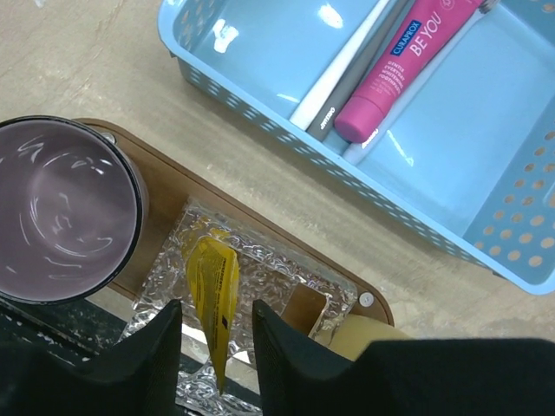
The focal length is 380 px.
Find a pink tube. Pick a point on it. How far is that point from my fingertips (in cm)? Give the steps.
Where the fingertips would meet: at (217, 305), depth ~ 14.6 cm
Pink tube: at (437, 17), depth ~ 27.4 cm
Forward = object depth - fingertip depth = 27.4 - 14.6 = 12.8 cm
Right of the fingertips ~ 16.0 cm
Down from the fingertips ~ -17.9 cm
Total distance = sqrt(forward**2 + right**2 + down**2) = sqrt(12.8**2 + 16.0**2 + (-17.9)**2) = 27.2 cm
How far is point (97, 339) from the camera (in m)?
0.299
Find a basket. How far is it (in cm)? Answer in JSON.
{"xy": [463, 171], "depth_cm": 31.0}
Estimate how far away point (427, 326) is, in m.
0.323
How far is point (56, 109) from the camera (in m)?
0.276
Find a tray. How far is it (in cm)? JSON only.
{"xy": [172, 181], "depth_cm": 26.3}
